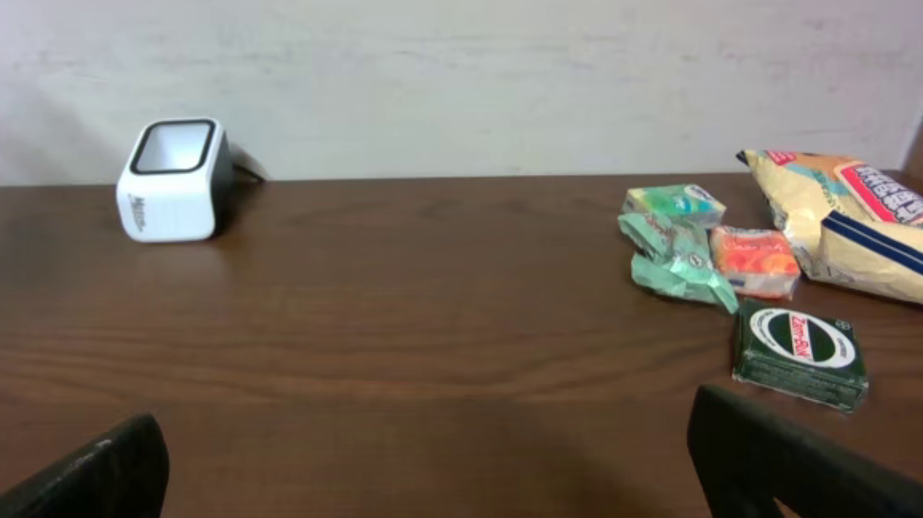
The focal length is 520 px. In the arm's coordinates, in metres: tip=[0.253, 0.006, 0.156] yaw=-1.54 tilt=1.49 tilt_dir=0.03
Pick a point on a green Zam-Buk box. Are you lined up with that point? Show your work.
Green Zam-Buk box: pixel (799, 356)
Where the gripper would land if lowered vertically: below the image
Offset right in the image ≈ 0.230 m
Offset up in the image ≈ 0.174 m
Image right, in the arm's axes = (cos(yaw), sin(yaw)) = (cos(-1.54), sin(-1.54)) = (0.031, -1.000)
Image up, in the arm's axes = (-sin(yaw), cos(yaw)) = (1.000, 0.031)
Move = offset right * image right + offset up * image up = 0.230 * (0.031, -1.000) + 0.174 * (1.000, 0.031) = (0.181, -0.225) m
Target = tip + move = (0.253, 0.006) + (0.181, -0.225) = (0.434, -0.219) m
Length of the move = sqrt(0.181^2 + (-0.225)^2) = 0.289 m
Lined up (within 0.02 m)? 0.289 >= 0.02, so no
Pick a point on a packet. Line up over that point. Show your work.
Packet: pixel (671, 266)
Where the gripper would land if lowered vertically: below the image
Offset right in the image ≈ 0.191 m
Offset up in the image ≈ 0.264 m
Image right, in the arm's axes = (cos(yaw), sin(yaw)) = (cos(-1.54), sin(-1.54)) = (0.031, -1.000)
Image up, in the arm's axes = (-sin(yaw), cos(yaw)) = (1.000, 0.031)
Move = offset right * image right + offset up * image up = 0.191 * (0.031, -1.000) + 0.264 * (1.000, 0.031) = (0.270, -0.183) m
Target = tip + move = (0.253, 0.006) + (0.270, -0.183) = (0.523, -0.177) m
Length of the move = sqrt(0.270^2 + (-0.183)^2) = 0.326 m
Lined up before the move (within 0.02 m)? 0.326 >= 0.02, so no
